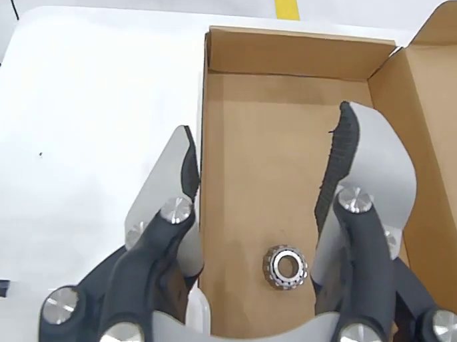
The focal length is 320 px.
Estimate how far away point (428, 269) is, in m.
0.278
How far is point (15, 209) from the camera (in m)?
0.283
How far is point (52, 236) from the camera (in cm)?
27.7
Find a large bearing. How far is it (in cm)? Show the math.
Location: (280, 257)
Opposite edges: (285, 245), (285, 289)
Size in pixels = 289 - 245 = 44 px
Real size ~ 3.6 cm
Distance from the camera = focal length * real size / size in pixels = 320 * 3.6 / 44 = 26.2 cm
